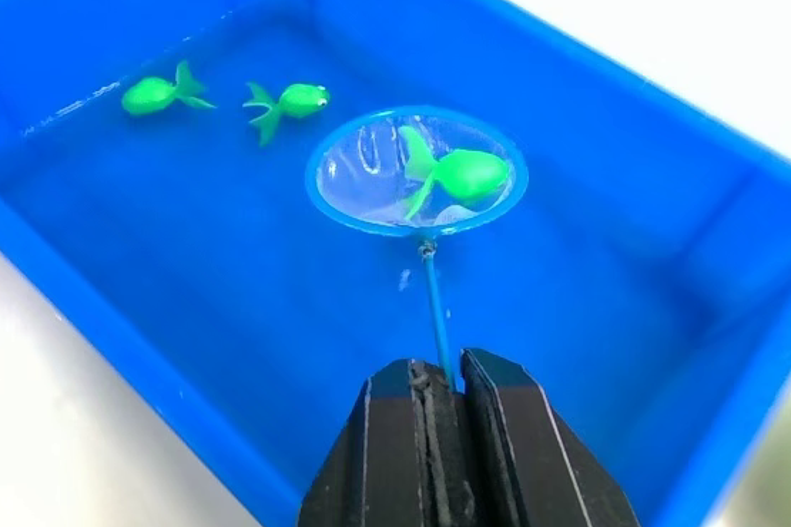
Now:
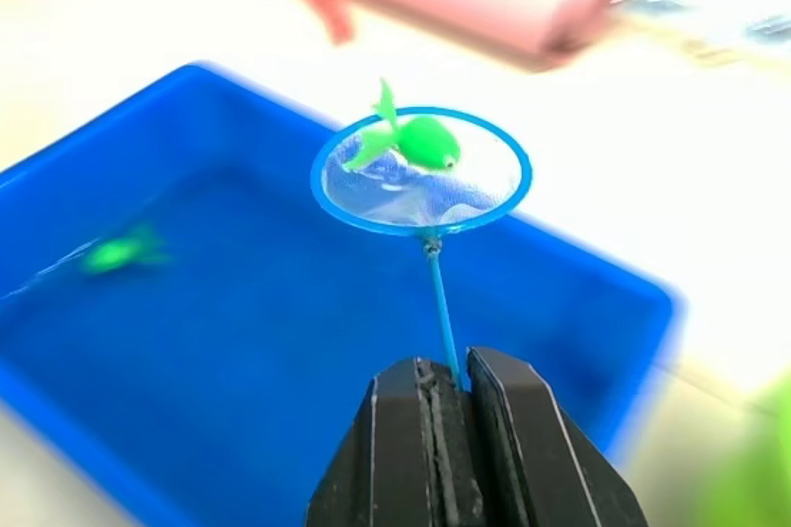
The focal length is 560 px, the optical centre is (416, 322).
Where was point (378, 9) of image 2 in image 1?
out of view
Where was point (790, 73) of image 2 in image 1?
out of view
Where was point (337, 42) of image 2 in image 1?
out of view
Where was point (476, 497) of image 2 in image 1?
on the gripper
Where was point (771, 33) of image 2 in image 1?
out of view
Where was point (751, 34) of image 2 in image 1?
out of view
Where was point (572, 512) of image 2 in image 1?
on the gripper
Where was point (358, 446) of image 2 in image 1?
on the gripper
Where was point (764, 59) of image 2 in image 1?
out of view
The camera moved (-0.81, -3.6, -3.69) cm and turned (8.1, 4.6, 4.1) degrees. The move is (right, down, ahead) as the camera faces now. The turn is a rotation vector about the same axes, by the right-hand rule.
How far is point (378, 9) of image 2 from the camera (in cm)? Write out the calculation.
Same point in image 1: out of view, so can't triangulate
Depth ~ 51.5 cm
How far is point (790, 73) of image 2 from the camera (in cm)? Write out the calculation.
Same point in image 1: out of view, so can't triangulate
Depth ~ 48.1 cm
